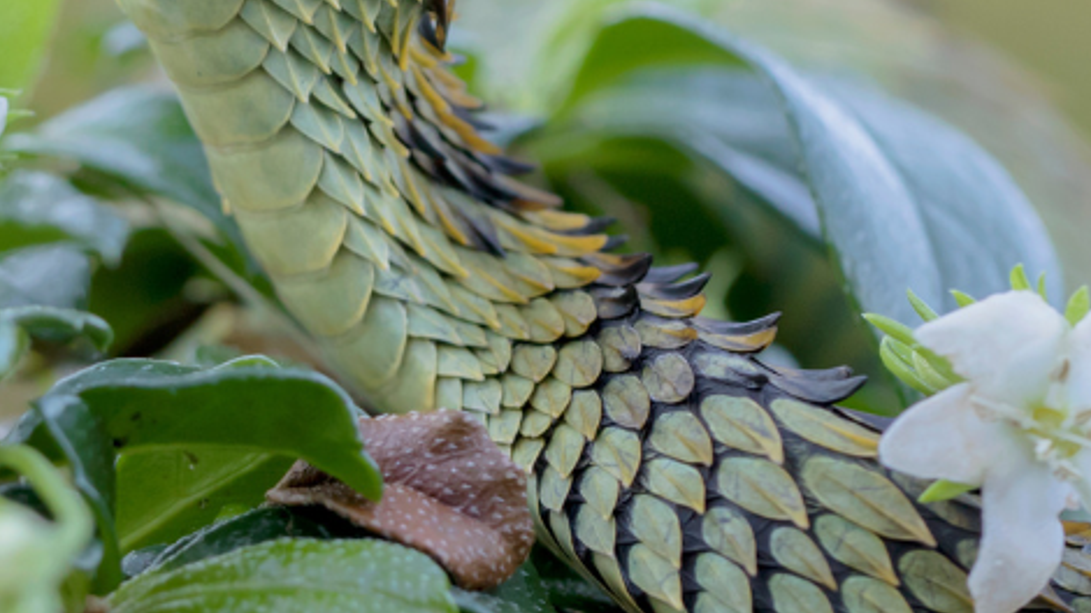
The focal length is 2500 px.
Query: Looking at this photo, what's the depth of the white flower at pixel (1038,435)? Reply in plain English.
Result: The camera is 16.0 centimetres from the white flower at pixel (1038,435).
